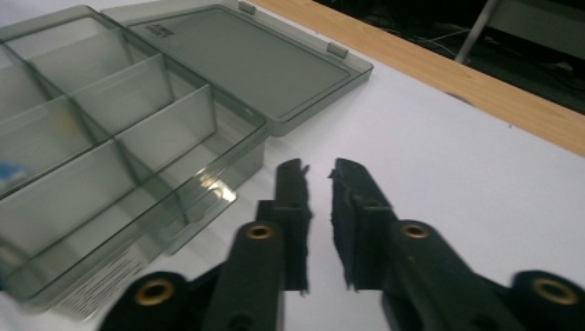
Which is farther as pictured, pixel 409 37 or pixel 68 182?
pixel 409 37

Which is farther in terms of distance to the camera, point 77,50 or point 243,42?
point 243,42

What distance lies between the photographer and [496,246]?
18.1 centimetres

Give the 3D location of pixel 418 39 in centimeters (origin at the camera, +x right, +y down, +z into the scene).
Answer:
(69.3, -68.8, 163.0)

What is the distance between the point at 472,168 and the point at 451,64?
17.4 centimetres

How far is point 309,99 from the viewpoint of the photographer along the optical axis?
0.826 feet

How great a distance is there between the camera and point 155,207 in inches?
5.11

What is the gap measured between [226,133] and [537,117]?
11.56 inches

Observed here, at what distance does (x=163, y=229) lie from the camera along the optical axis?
13.6cm

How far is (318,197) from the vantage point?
192mm

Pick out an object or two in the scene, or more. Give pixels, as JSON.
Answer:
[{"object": "box", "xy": [104, 124]}]

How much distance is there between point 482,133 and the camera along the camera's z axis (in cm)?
24.2

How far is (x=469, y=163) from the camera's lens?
22.1 centimetres

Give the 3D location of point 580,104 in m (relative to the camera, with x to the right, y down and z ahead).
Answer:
(1.347, -0.286, 1.395)

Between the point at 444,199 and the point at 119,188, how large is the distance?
204mm

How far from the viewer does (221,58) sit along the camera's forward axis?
27.6cm

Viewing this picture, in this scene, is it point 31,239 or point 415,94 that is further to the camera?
point 415,94

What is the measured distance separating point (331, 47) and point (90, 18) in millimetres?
206
